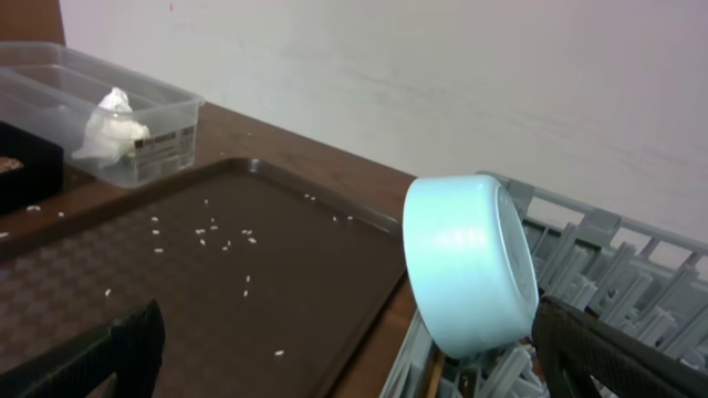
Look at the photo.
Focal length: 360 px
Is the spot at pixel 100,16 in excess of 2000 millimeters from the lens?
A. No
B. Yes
A.

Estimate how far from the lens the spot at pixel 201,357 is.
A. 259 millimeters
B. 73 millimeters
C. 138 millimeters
A.

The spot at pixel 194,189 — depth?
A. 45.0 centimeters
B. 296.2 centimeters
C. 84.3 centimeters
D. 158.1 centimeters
A.

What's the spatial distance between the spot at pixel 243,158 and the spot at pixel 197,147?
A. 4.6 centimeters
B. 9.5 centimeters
B.

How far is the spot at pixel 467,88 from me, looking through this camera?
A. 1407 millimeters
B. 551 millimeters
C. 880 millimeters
B.

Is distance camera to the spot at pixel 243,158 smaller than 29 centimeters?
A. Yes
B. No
B.

